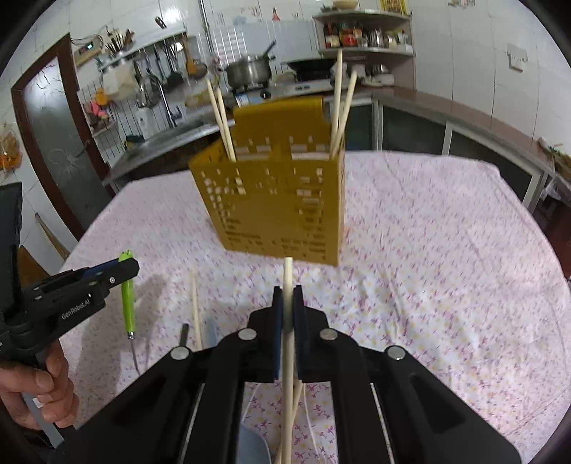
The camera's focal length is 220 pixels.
- What's the distance between the surface at (x=412, y=126) and the surface at (x=339, y=89)? (in centimeters)
- About 113.0cm apart.
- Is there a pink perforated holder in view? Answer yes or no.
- no
- Could you work out the distance between the surface at (x=346, y=211) and the surface at (x=374, y=191)? (in centimeters)
- Roughly 7.3cm.
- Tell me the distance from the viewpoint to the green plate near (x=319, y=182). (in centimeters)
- I can't spot any green plate.
